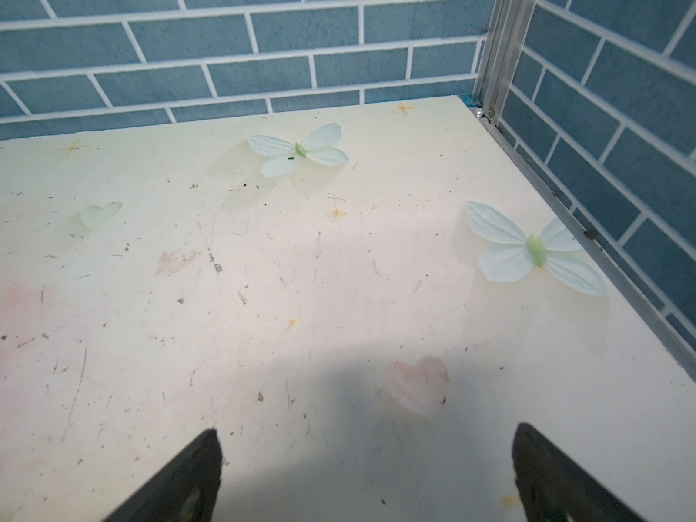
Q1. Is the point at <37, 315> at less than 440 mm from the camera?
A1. Yes

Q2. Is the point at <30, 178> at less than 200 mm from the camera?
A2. No

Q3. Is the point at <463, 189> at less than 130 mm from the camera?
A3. No

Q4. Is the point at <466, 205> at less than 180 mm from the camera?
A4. No

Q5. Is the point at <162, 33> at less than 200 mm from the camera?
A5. No

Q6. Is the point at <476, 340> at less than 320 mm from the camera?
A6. Yes

